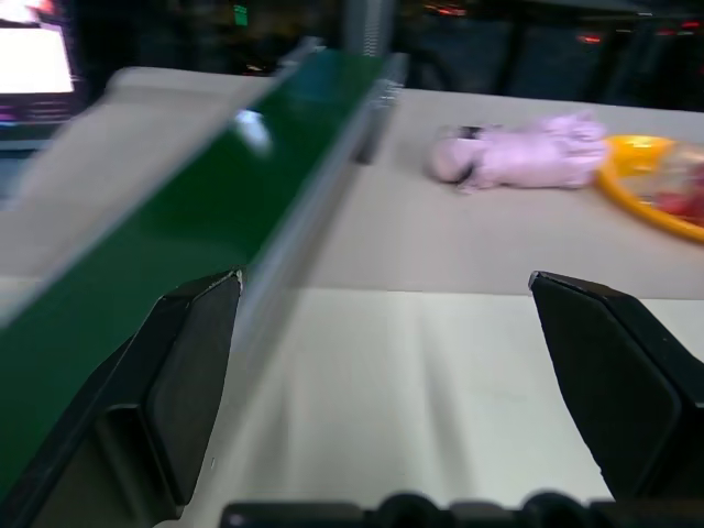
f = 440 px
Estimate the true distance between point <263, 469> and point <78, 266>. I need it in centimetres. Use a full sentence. The straight-line distance between point <263, 469> and point <78, 266> is 12.2 cm.
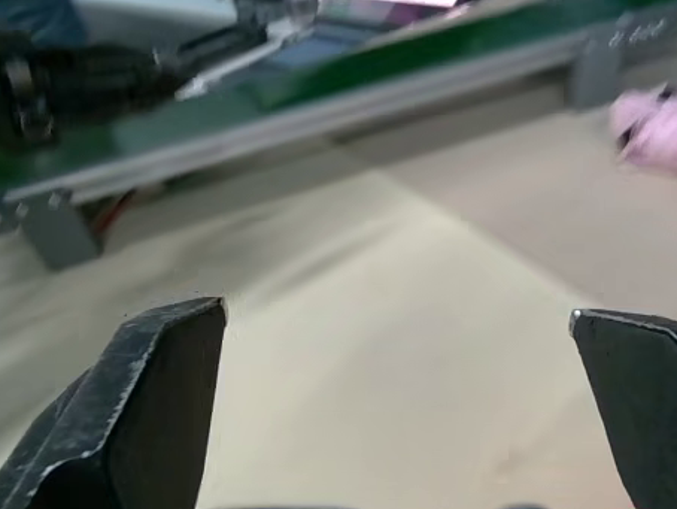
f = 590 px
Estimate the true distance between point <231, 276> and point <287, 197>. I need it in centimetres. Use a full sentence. The straight-line distance between point <231, 276> and point <287, 197> is 10.5 cm.
